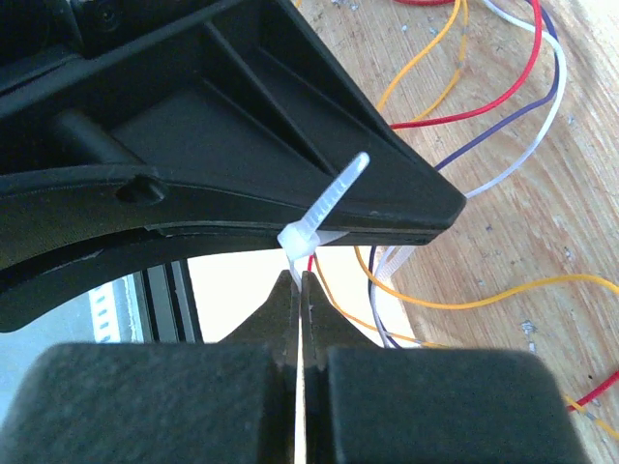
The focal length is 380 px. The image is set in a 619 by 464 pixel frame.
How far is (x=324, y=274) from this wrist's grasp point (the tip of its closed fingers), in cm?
4.8

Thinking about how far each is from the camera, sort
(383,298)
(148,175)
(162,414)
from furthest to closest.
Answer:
(383,298)
(148,175)
(162,414)

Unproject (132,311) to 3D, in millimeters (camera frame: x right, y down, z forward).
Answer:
(-136, 59, 286)

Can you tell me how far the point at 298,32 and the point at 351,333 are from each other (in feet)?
0.26

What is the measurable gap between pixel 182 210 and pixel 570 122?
14.0 cm

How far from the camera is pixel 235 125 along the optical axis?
9.5cm

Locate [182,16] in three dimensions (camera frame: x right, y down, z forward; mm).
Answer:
(-30, -50, 86)

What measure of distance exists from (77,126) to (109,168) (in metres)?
0.01

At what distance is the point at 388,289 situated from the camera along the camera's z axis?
0.17 meters

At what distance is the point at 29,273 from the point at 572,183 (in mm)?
168

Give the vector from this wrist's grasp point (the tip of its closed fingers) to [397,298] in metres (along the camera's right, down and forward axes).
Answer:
(0.044, 0.011, 0.024)

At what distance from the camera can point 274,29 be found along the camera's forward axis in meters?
0.10

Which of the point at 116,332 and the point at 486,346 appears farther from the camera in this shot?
the point at 116,332

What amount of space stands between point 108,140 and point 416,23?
154 mm

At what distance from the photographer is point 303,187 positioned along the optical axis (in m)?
0.09

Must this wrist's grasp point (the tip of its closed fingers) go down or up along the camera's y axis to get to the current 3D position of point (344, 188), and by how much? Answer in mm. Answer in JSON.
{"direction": "up", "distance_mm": 29}

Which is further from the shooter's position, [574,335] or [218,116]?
[574,335]

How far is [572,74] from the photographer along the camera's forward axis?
13.8cm

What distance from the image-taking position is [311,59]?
0.10m

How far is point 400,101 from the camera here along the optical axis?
17.6cm

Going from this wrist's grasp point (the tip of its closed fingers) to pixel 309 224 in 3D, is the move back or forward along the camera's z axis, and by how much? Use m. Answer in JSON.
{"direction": "back", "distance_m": 0.057}

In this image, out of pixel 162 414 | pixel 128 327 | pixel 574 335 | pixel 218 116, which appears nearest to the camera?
pixel 162 414

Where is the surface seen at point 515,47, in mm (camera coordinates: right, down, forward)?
(81, -74, 149)

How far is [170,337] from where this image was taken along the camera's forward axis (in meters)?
0.26

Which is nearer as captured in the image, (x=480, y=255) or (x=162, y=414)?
(x=162, y=414)

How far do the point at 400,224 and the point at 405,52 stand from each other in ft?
0.38

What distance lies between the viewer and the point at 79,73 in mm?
72
